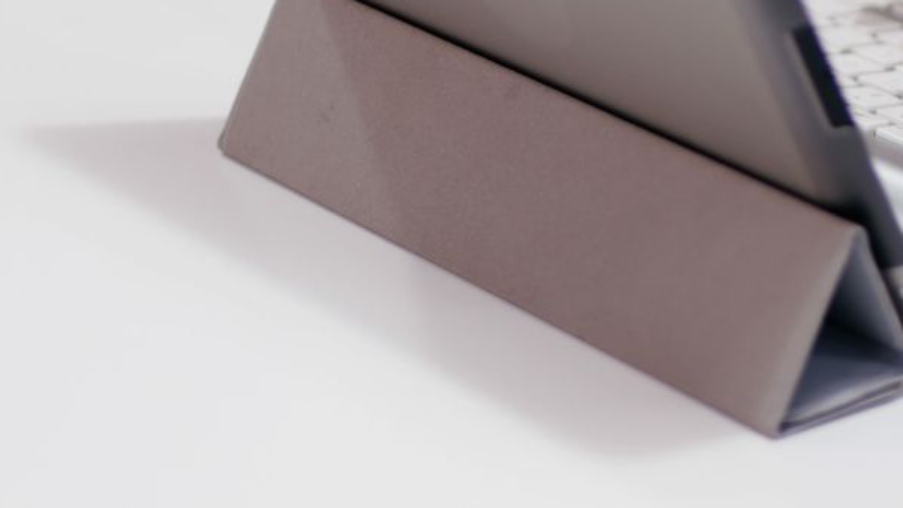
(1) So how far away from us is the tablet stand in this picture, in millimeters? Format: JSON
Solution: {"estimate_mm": 721}
